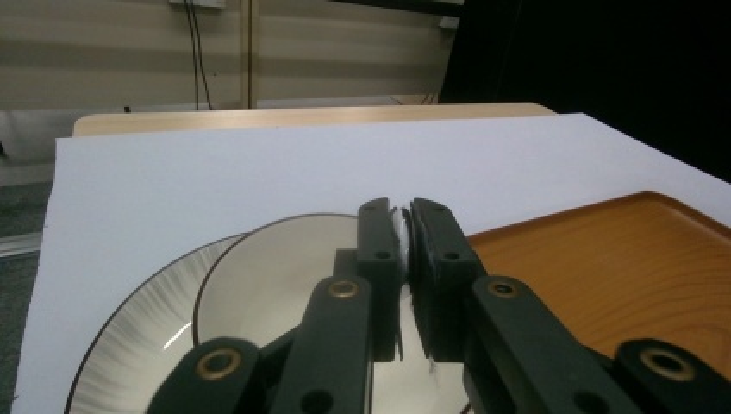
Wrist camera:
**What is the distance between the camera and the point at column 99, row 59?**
approx. 118.7 centimeters

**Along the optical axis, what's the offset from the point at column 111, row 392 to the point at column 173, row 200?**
approx. 14.2 centimeters

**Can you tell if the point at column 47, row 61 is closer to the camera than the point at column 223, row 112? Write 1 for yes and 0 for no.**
0

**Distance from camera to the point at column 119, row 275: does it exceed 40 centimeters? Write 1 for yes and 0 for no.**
0

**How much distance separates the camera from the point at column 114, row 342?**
approx. 16.4 centimeters

